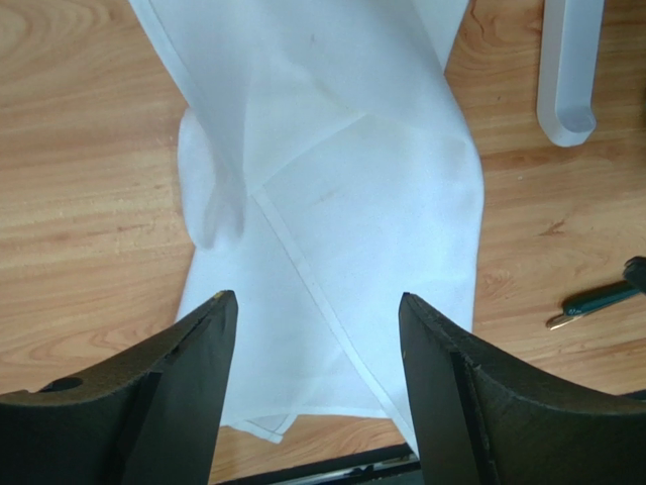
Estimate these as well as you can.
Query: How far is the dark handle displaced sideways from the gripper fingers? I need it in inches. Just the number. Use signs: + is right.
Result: 9.9
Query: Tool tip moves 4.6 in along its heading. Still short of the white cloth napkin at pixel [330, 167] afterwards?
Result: yes
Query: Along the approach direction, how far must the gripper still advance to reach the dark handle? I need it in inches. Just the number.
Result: 5.2
